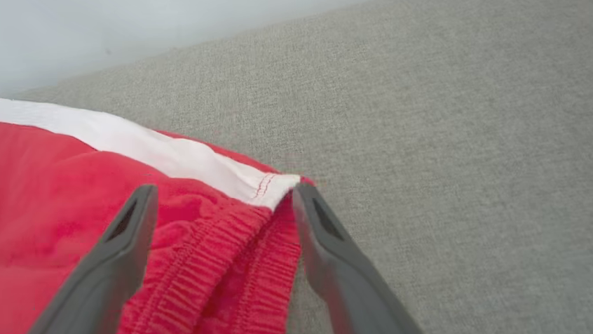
* **farther of point (x=121, y=130) and point (x=583, y=16):** point (x=583, y=16)
* **measured depth of point (x=1, y=189):** 18.6 centimeters
* **point (x=121, y=130) distance from point (x=1, y=189):** 8.7 centimeters
* **point (x=186, y=198) depth value:** 13.9 centimeters
* **viewer distance to point (x=197, y=82):** 24.6 centimeters
* **camera depth of point (x=452, y=66):** 21.8 centimeters
